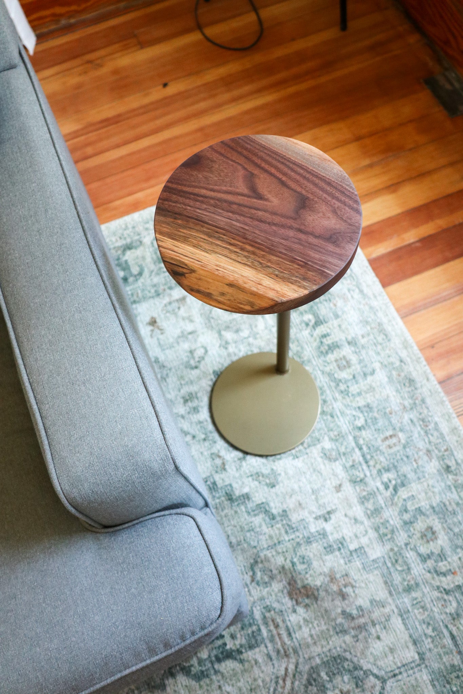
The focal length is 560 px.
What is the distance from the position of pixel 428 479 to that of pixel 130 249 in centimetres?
100

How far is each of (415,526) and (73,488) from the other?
31.1 inches

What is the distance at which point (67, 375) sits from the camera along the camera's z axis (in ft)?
2.68

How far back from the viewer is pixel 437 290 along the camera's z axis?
149cm

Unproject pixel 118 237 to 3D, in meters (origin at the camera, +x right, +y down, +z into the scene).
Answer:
(-0.33, -0.32, 1.62)

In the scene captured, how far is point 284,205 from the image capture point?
2.95 ft

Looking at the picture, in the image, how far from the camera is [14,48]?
3.57 ft

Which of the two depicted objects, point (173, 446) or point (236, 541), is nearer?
point (173, 446)

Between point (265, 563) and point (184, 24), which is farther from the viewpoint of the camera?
point (184, 24)

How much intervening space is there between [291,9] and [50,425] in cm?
189

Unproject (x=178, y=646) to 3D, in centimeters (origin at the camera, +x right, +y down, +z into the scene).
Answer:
(-8, 44, 82)

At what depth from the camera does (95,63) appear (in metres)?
2.00

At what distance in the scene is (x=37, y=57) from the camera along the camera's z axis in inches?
80.4

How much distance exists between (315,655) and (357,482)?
366mm

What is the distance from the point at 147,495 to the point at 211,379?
0.62 meters

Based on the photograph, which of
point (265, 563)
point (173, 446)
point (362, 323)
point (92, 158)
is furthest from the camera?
point (92, 158)

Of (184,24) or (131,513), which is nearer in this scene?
(131,513)

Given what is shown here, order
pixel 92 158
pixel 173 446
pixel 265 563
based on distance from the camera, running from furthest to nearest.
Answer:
pixel 92 158 → pixel 265 563 → pixel 173 446

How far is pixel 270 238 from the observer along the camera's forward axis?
0.87 metres

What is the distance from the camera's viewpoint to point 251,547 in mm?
1221

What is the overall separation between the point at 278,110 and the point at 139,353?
4.20 ft

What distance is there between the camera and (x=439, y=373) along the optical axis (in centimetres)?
138

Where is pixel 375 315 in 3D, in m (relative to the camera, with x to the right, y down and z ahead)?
(0.38, -0.08, 1.45)
